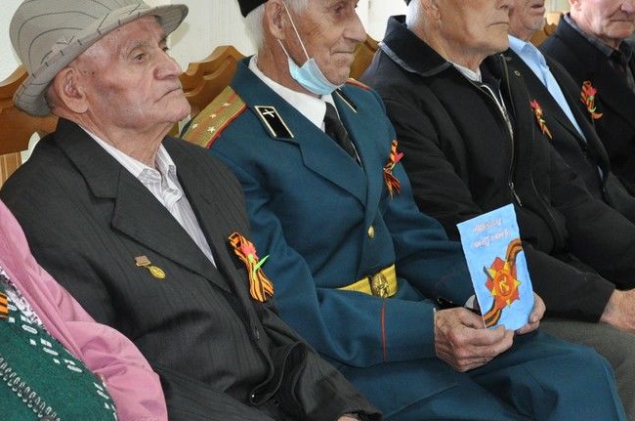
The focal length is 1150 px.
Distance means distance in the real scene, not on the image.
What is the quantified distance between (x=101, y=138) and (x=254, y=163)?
1.10ft

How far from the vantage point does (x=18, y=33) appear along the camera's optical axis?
1.98 m

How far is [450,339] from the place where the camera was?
216 cm

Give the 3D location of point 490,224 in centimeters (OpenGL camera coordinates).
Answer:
(31, -3, -208)

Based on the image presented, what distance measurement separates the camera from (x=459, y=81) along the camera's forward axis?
2727 mm

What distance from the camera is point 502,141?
274cm

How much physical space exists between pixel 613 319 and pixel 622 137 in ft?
3.52

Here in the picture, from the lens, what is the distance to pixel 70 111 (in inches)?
76.5

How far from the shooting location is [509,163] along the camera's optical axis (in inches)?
108

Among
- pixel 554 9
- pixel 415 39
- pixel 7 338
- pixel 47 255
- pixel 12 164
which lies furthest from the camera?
pixel 554 9

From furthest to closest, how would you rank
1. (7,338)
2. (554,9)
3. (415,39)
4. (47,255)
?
(554,9), (415,39), (47,255), (7,338)

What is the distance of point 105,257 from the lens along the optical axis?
70.1 inches

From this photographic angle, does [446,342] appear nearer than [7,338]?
No

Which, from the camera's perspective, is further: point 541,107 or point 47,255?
point 541,107

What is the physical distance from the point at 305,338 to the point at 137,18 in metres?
0.65

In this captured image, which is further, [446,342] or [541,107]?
[541,107]

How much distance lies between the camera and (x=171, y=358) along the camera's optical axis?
71.4 inches

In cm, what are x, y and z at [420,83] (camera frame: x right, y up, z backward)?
(24, 29, -267)

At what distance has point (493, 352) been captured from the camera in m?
2.16

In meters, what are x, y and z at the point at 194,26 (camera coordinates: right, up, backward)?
(-0.29, 0.44, -2.79)

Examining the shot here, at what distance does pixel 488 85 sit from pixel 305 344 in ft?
3.60

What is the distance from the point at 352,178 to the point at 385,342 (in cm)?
33

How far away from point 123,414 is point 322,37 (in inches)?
38.4
